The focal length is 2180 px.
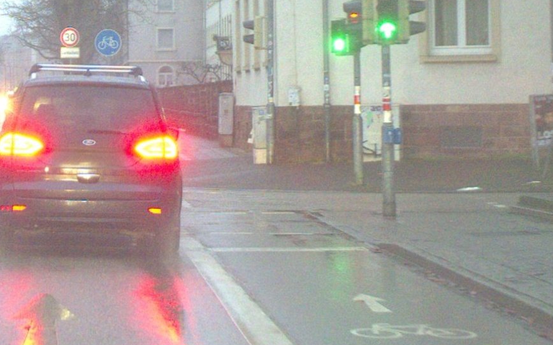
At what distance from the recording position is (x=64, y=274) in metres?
18.2

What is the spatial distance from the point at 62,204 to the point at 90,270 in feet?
2.12

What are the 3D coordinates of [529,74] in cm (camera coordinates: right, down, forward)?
(457, -177, 3985)

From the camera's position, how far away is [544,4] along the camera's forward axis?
39678 millimetres

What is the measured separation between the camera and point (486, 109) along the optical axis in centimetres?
4010

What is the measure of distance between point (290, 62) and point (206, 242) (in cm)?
2135

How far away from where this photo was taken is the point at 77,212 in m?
19.7

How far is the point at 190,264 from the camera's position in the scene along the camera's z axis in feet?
64.7

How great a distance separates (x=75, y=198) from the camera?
1967 cm

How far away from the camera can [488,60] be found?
131 feet

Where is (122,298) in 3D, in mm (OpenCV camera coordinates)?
(-1151, 936, 16286)

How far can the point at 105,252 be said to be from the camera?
21.0 meters

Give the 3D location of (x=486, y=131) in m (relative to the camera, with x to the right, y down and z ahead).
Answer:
(3.84, -0.75, 40.18)

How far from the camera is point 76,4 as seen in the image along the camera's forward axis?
68082 mm
